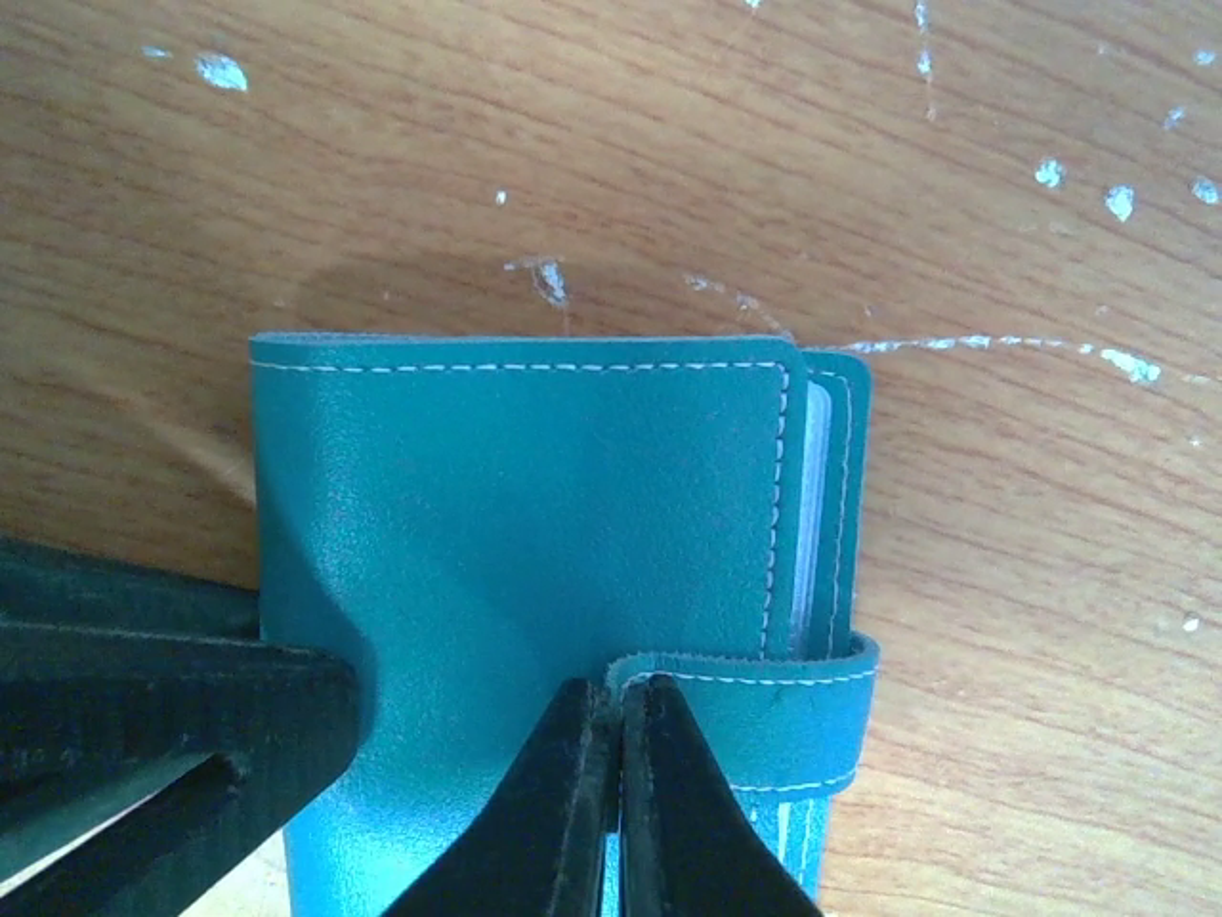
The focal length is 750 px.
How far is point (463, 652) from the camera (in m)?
0.10
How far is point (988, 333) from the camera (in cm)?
11.2
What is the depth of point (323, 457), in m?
0.09
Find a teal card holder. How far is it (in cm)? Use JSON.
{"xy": [503, 516], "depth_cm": 9.2}
